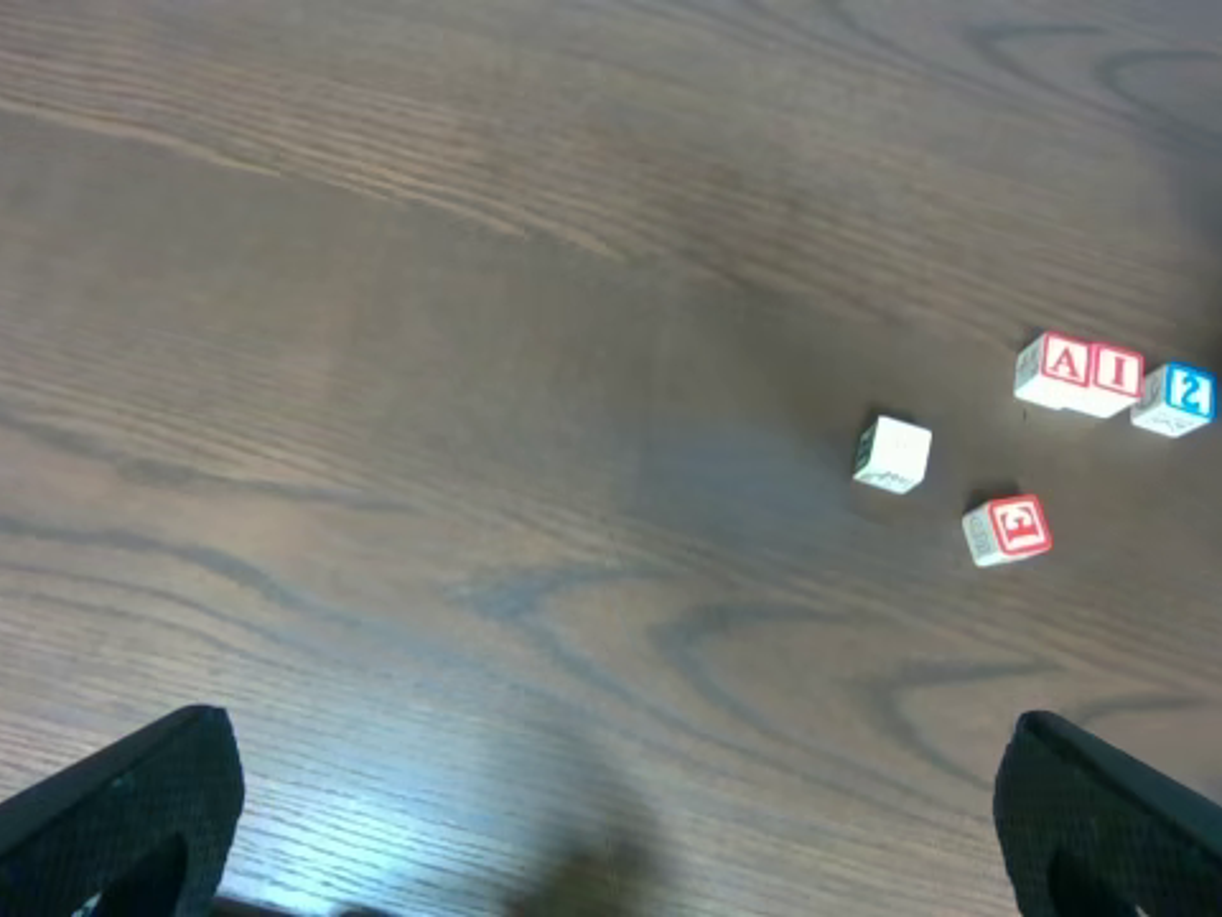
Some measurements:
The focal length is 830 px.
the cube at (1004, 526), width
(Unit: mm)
Probably around 41 millimeters.
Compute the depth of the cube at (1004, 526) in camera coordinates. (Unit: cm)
Approximately 43.7 centimeters.
